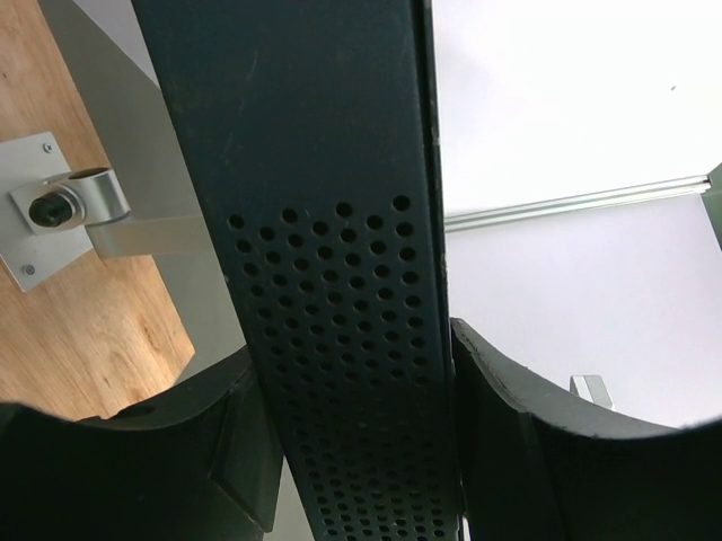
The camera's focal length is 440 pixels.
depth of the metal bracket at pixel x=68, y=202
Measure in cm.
Close to 31.2 centimeters.
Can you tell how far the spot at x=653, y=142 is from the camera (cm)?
It's 86.0 centimeters away.
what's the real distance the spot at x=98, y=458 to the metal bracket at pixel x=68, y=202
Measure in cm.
My estimate is 32.9 centimeters.
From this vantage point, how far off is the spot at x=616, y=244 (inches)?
It's 41.1 inches away.
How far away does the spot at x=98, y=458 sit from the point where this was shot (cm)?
Roughly 4.8 centimeters.
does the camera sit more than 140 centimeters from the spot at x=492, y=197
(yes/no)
No.
